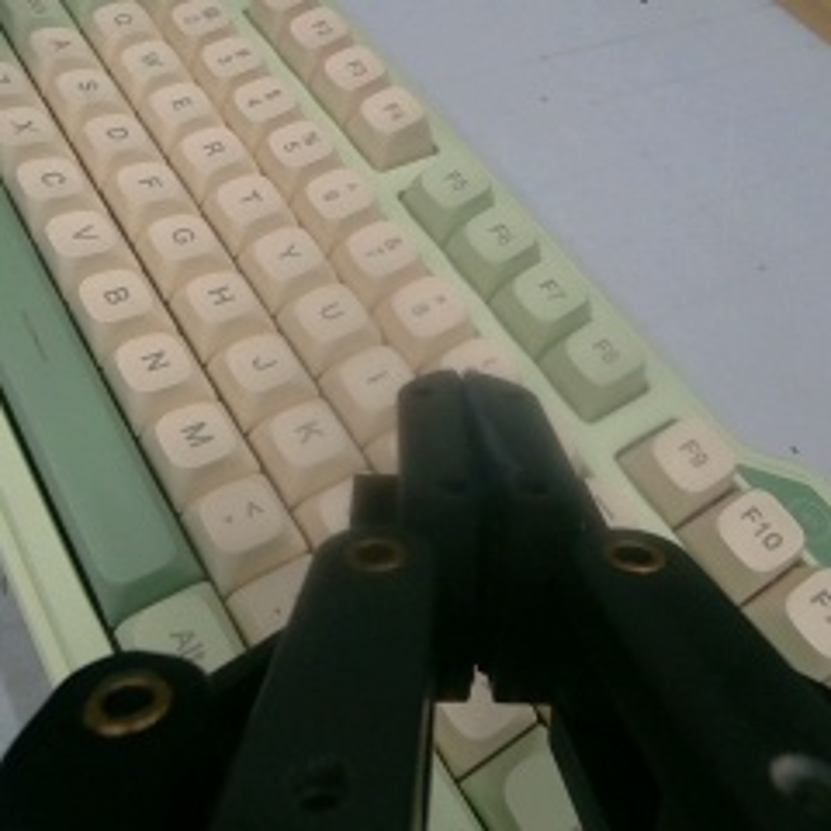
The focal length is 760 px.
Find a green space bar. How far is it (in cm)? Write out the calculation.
Position in the image: (119, 524)
Endpoints: (5, 398), (89, 356)
Size in the image = √((89 - 5)² + (398 - 356)²) = 94 px
Real size ≈ 1.7 cm
Depth = focal length · real size / size in the image = 760 · 1.7 / 94 = 13.7 cm
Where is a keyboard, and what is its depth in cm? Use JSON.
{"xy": [199, 237], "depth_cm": 16.8}
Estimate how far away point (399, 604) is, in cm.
6.6
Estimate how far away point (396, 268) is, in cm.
16.9
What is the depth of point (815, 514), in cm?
15.8
